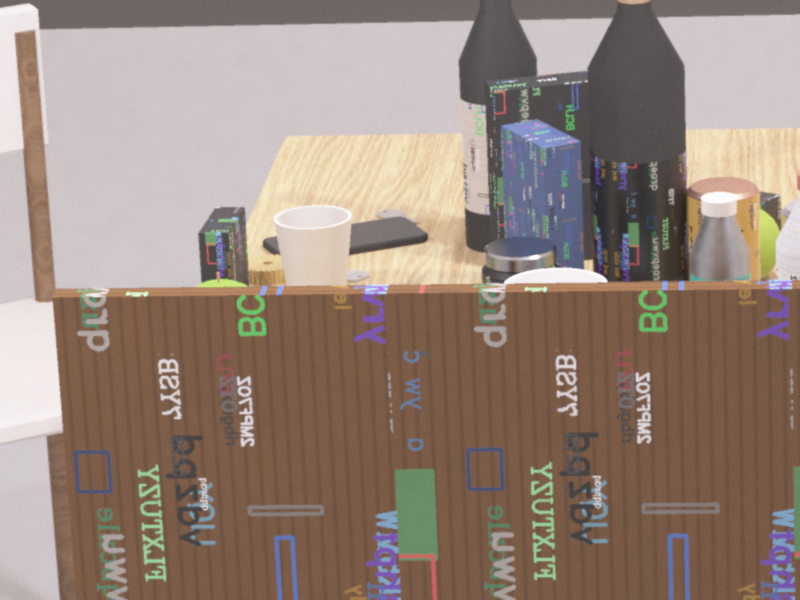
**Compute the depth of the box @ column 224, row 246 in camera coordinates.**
I'd estimate 3.31 metres.

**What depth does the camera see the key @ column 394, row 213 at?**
Its depth is about 3.62 metres.

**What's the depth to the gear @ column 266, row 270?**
About 3.43 metres from the camera.

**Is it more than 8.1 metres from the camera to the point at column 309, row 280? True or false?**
false

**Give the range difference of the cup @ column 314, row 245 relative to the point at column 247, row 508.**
The cup @ column 314, row 245 sits 0.58 metres further back.

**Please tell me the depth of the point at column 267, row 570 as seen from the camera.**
Maybe 2.75 metres.

